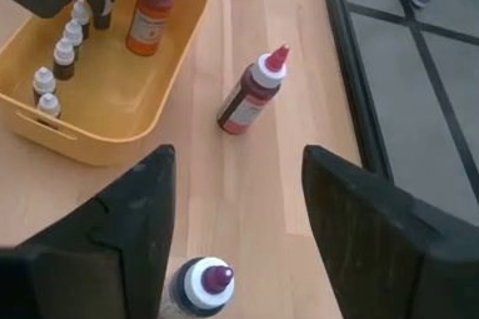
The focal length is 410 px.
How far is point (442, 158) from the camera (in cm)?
166.8
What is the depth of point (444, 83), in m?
1.95
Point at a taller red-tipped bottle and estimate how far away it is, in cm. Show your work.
Pixel: (257, 89)
Endpoints: (241, 77), (270, 99)
Apparent span = √((270 - 241)² + (99 - 77)²) = 36 px
Physical span ≈ 3.2 cm
Distance = focal length × physical span / apparent span = 410 × 3.2 / 36 = 36.4 cm
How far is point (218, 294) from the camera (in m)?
0.23
